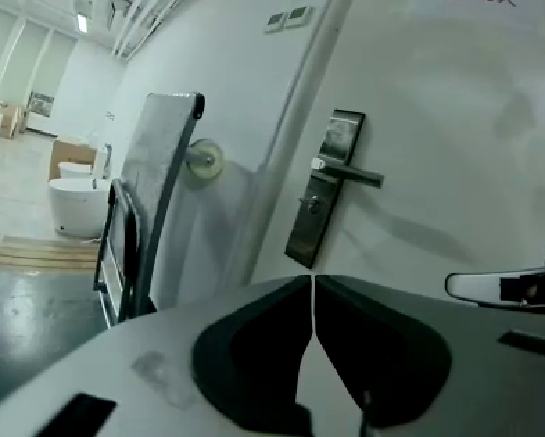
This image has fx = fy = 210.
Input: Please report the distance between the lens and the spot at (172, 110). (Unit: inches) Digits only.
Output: 22.5
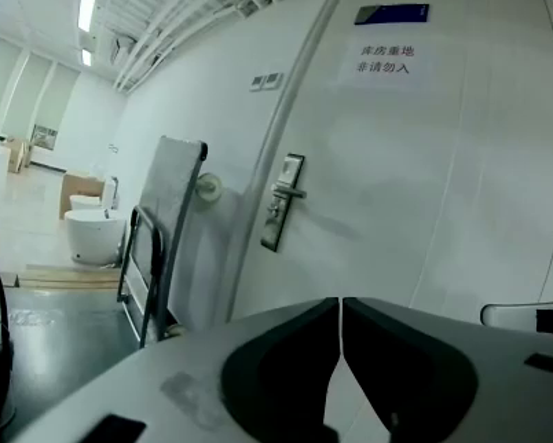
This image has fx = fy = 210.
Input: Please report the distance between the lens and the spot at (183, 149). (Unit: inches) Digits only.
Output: 35.7
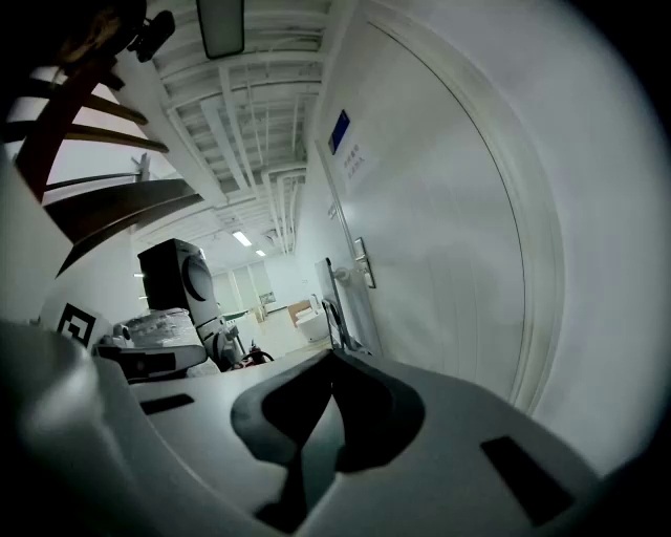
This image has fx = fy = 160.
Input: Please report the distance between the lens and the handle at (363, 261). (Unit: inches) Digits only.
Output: 39.0
